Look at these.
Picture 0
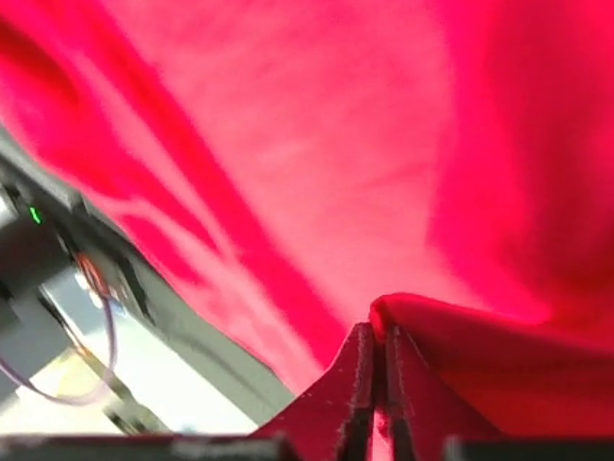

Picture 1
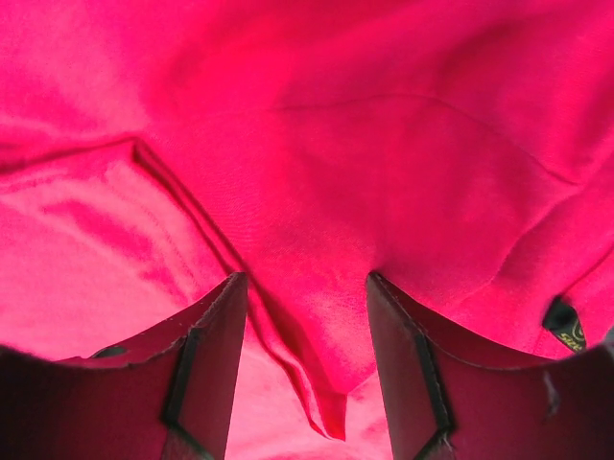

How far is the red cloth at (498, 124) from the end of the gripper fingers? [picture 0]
6.1 centimetres
